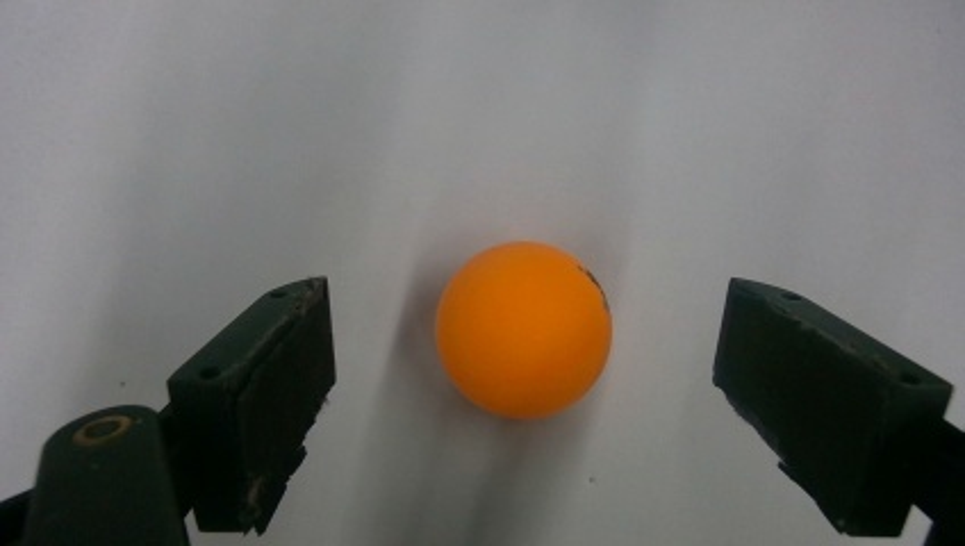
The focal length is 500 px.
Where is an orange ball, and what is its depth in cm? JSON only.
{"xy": [524, 331], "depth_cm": 10.1}
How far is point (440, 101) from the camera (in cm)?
14.2
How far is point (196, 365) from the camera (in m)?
0.065
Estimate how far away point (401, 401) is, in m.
0.136
